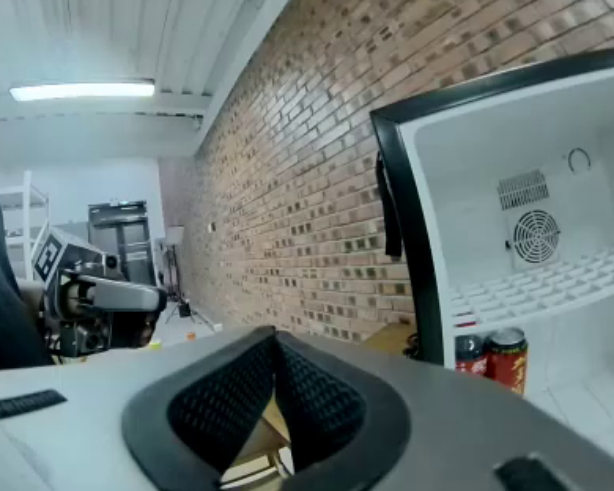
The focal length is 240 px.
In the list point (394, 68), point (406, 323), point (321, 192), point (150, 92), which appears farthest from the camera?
point (150, 92)

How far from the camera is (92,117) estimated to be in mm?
1828

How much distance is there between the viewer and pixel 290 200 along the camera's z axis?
1.337m

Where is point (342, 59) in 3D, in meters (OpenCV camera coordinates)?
(0.178, -0.801, 0.847)

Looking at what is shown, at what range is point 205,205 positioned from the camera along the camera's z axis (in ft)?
8.714

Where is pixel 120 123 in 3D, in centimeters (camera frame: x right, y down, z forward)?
(-219.2, -139.5, 204.6)

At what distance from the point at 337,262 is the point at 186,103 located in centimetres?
244.1

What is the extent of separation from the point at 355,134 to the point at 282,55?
0.765 metres

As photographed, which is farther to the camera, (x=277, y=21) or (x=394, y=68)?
(x=277, y=21)

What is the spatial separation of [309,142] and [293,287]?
0.856 m

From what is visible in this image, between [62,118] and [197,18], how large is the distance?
2060 mm

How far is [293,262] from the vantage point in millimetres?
1422

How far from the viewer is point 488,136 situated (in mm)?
175

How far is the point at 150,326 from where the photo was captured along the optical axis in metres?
0.243

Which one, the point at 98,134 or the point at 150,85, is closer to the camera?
the point at 150,85

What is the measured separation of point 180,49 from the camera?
4.841ft

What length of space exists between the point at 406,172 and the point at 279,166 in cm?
125.9

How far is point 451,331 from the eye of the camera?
0.663 ft

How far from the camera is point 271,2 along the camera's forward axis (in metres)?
1.032

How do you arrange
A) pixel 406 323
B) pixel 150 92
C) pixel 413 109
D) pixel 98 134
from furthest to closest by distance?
1. pixel 98 134
2. pixel 150 92
3. pixel 406 323
4. pixel 413 109

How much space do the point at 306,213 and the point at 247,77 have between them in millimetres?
1177

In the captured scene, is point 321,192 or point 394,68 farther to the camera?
point 321,192

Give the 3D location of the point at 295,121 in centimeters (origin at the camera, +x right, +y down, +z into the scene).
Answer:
(-5.3, -66.8, 117.5)
